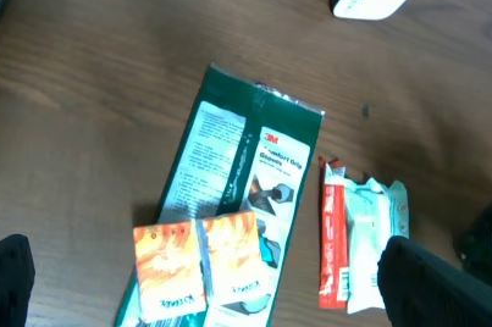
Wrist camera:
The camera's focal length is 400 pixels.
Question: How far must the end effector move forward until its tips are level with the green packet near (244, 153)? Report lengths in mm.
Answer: 282

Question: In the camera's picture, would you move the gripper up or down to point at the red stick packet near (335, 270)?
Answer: down

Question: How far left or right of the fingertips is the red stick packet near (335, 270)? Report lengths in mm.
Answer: right 132

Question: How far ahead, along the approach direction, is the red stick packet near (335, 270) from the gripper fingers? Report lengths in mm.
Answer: 219

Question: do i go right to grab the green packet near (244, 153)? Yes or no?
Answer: Yes

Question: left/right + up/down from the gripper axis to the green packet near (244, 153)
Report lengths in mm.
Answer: right 42, down 141

